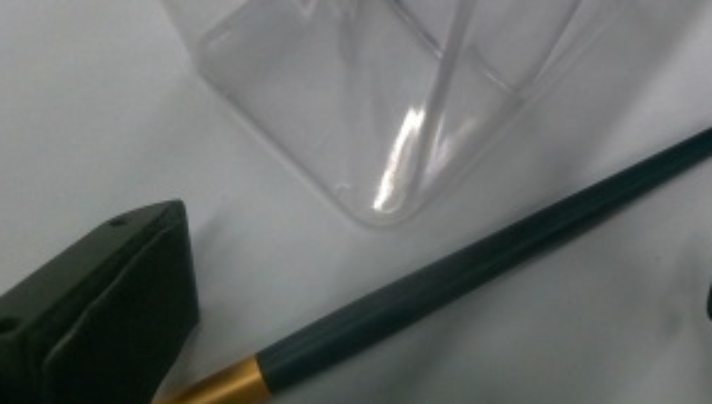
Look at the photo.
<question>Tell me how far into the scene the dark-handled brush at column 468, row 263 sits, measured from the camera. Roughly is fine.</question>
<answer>Around 10cm.</answer>
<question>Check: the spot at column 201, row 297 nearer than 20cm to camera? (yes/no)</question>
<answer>Yes.</answer>
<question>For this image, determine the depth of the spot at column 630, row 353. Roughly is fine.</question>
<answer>Around 10cm.</answer>
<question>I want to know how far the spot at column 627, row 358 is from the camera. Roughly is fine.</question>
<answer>Around 10cm.</answer>
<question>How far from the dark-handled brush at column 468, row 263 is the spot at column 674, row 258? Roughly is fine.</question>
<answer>Around 4cm.</answer>
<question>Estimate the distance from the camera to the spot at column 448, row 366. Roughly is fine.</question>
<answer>Around 10cm.</answer>
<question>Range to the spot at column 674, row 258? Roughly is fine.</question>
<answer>Around 10cm.</answer>
